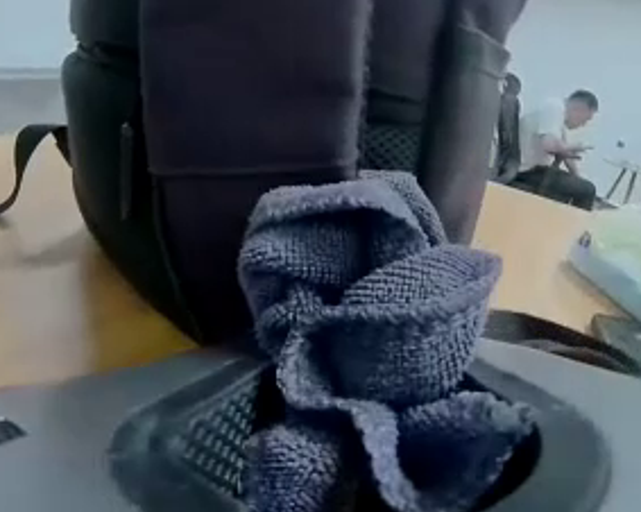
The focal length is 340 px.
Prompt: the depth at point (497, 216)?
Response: 47.3 centimeters

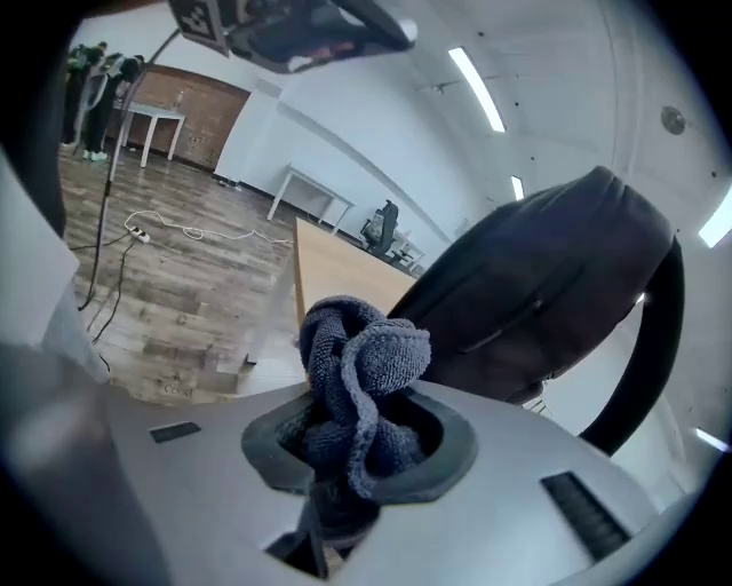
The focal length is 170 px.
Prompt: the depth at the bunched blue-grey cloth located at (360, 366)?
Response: 7.4 centimeters

